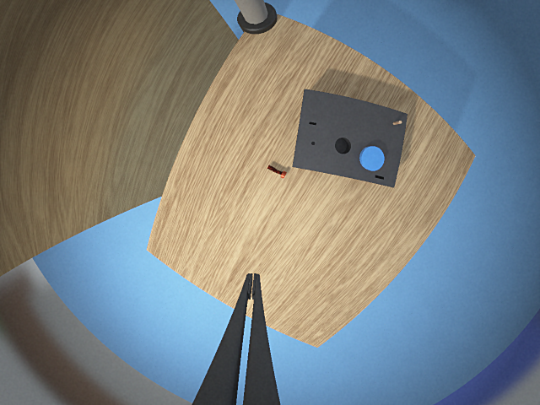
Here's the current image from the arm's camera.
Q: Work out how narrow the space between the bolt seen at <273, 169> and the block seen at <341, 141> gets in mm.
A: 22
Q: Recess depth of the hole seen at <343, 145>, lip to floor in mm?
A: 39
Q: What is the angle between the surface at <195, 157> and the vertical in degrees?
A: 90
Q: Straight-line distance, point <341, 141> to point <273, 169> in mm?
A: 149
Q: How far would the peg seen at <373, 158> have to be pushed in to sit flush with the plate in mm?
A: 14
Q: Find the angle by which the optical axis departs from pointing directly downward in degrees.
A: 18
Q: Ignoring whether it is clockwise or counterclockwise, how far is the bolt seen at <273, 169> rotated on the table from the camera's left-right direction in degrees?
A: 27
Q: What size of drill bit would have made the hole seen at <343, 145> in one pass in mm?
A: 29
